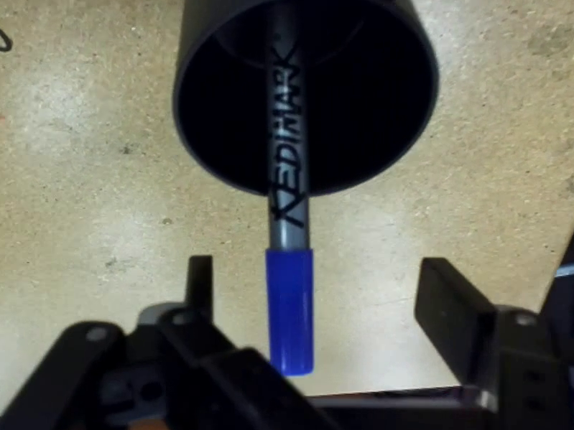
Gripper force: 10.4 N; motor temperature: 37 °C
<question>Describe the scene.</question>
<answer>A marker with a blue cap and a grey barrel lies partly inside a dark, round container on a speckled tan surface. Black gripper fingers reach in from the bottom left and bottom right.</answer>
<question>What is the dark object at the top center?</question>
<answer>A round, open container</answer>
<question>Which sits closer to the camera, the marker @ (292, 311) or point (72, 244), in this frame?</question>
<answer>the marker @ (292, 311)</answer>
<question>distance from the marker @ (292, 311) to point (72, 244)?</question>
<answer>about 258 mm</answer>
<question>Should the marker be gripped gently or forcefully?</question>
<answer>Gently</answer>
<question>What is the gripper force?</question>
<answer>10.4 N</answer>
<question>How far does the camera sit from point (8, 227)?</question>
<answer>about 357 mm</answer>
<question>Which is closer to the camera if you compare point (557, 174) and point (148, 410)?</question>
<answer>point (148, 410)</answer>
